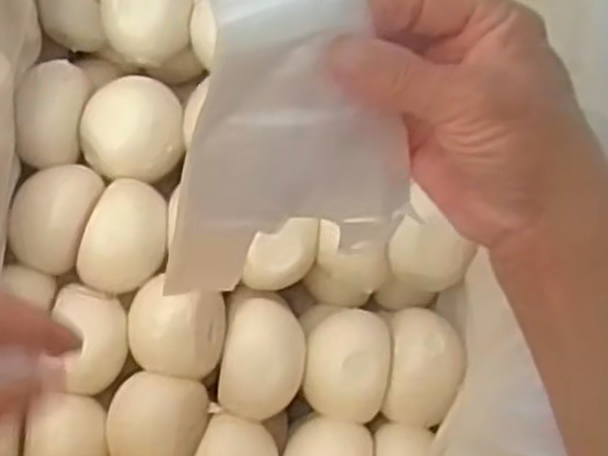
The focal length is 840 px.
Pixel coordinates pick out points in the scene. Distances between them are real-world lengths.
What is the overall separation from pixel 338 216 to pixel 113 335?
351mm

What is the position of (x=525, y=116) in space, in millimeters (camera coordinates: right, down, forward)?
(76, -39, 293)

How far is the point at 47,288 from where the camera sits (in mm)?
650

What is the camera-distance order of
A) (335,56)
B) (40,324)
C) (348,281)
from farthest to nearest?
(348,281) → (40,324) → (335,56)

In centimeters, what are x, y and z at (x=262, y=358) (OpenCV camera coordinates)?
(-3.3, 10.0, 65.1)

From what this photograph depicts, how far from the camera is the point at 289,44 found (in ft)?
0.934

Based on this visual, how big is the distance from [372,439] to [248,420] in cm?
9.7

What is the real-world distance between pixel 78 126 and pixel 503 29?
0.445 meters

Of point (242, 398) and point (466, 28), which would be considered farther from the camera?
point (242, 398)

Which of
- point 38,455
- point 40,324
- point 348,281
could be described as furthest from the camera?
point 348,281

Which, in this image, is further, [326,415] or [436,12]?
[326,415]

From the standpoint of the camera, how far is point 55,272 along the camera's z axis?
652mm

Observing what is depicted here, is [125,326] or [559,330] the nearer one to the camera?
[559,330]

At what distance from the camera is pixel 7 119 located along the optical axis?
0.625 metres

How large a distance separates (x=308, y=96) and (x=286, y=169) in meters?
0.036

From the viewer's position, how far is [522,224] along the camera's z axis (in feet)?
1.018

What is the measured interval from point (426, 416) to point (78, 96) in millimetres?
373

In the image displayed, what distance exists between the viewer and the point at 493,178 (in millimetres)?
300

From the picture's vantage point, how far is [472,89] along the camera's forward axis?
288 millimetres

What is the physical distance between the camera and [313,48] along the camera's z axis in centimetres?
28.9

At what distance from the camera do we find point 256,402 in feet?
2.133

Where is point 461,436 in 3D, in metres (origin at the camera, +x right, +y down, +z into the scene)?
(0.101, 0.135, 0.560)

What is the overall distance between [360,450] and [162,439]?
0.150m
